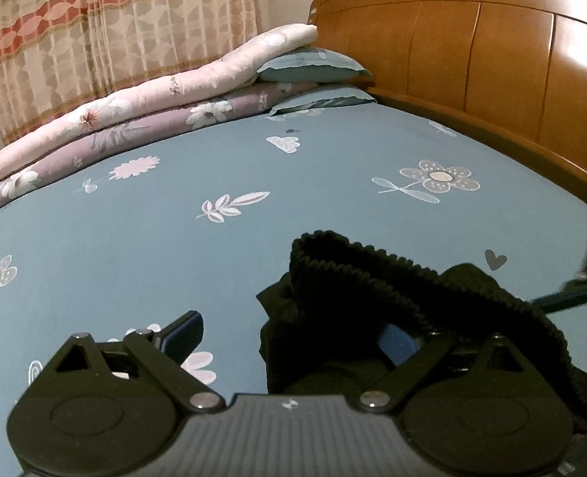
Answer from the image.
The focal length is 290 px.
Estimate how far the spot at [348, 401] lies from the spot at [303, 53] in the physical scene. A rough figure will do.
42 in
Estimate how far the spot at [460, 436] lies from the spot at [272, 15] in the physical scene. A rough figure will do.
102 in
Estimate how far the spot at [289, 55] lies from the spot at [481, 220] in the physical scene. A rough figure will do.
32 in
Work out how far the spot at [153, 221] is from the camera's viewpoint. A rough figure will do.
17 in
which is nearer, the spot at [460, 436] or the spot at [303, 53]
the spot at [460, 436]
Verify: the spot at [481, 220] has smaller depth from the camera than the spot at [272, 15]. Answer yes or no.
yes
